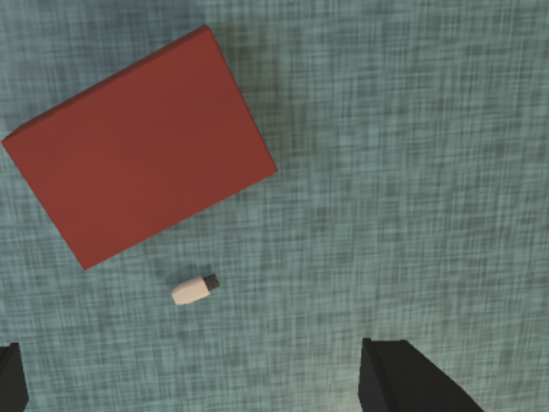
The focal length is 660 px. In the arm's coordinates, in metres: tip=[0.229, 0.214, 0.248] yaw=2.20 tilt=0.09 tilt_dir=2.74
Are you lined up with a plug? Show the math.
Plug: at (194, 289)
Going straight down, the gripper lands at: (180, 153)
Offset right in the picture ≈ 0.003 m
Offset up in the picture ≈ -0.085 m
Picture right, in the arm's axes = (cos(yaw), sin(yaw)) = (cos(2.20), sin(2.20)) = (-0.589, 0.808)
Picture up, in the arm's axes = (-sin(yaw), cos(yaw)) = (-0.808, -0.589)
Move = offset right * picture right + offset up * picture up = 0.003 * (-0.589, 0.808) + (-0.085) * (-0.808, -0.589) = (0.067, 0.052) m
Goal = tip + move = (0.229, 0.214) + (0.067, 0.052) = (0.296, 0.266) m
Distance to move = sqrt(0.067^2 + 0.052^2) = 0.085 m
Lined up (within 0.02 m)? 0.085 >= 0.02, so no
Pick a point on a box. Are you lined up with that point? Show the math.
Box: at (142, 149)
Going straight down, the gripper lands at: (180, 153)
Offset right in the picture ≈ -0.018 m
Offset up in the picture ≈ 0.002 m
Picture right, in the arm's axes = (cos(yaw), sin(yaw)) = (cos(2.20), sin(2.20)) = (-0.589, 0.808)
Picture up, in the arm's axes = (-sin(yaw), cos(yaw)) = (-0.808, -0.589)
Move = offset right * picture right + offset up * picture up = -0.018 * (-0.589, 0.808) + 0.002 * (-0.808, -0.589) = (0.009, -0.016) m
Goal = tip + move = (0.229, 0.214) + (0.009, -0.016) = (0.238, 0.198) m
Distance to move = sqrt(0.009^2 + (-0.016)^2) = 0.018 m
Lined up (within 0.02 m)? 0.018 < 0.02, so yes
